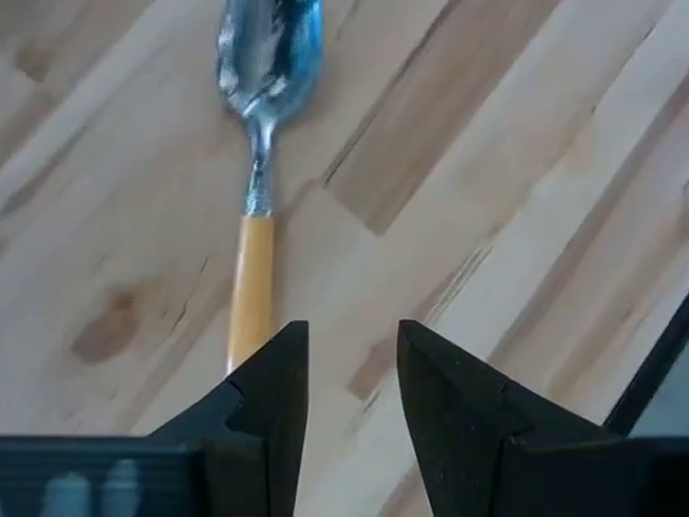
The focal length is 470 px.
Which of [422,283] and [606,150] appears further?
[606,150]

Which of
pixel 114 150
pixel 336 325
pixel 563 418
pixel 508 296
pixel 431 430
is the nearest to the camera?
pixel 563 418

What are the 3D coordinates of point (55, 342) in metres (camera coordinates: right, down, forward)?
(-0.111, 0.032, 0.171)

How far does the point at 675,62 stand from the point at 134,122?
0.291m

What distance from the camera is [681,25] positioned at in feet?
0.891

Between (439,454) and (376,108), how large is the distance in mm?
164

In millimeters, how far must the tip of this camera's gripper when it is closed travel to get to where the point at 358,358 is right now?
112

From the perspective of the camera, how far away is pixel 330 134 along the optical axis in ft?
0.668

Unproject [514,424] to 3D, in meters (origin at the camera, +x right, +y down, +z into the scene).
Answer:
(0.022, 0.022, 0.063)

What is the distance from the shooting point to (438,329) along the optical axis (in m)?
0.233

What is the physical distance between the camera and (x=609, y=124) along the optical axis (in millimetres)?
260

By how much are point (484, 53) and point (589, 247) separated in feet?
0.393

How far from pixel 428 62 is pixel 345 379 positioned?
0.499ft

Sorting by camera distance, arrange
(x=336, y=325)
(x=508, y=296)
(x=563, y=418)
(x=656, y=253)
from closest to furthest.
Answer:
(x=563, y=418) → (x=336, y=325) → (x=508, y=296) → (x=656, y=253)

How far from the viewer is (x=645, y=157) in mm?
272

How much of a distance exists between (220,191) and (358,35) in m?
0.092

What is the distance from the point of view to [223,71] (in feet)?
0.603

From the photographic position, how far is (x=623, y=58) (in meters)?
0.259

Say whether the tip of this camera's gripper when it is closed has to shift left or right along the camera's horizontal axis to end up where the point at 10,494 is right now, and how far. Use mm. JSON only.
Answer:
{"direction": "left", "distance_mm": 30}

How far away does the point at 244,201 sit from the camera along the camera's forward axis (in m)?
0.192

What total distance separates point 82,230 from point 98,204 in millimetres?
12

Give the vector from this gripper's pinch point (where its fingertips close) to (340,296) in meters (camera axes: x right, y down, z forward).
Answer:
(-0.005, -0.003, 0.103)

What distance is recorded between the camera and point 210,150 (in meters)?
0.186

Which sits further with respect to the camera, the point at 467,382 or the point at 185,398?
the point at 185,398

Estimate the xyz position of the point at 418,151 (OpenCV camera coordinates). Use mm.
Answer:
(34, -50, 220)

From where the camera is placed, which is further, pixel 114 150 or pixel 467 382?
pixel 114 150

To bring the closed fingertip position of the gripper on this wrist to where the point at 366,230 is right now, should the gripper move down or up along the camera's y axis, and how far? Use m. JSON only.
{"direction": "up", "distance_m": 0.033}
